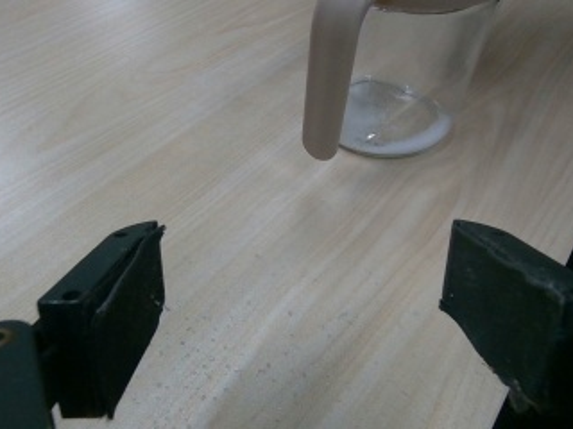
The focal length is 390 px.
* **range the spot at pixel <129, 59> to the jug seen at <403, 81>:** 19.4 cm
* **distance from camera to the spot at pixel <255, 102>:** 23.5 cm
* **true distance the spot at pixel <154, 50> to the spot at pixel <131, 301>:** 24.9 cm
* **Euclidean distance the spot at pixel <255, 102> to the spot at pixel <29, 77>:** 15.5 cm
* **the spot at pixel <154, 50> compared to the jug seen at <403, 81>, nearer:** the jug seen at <403, 81>
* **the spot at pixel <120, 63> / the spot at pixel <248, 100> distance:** 10.2 cm
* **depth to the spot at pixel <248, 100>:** 23.6 cm
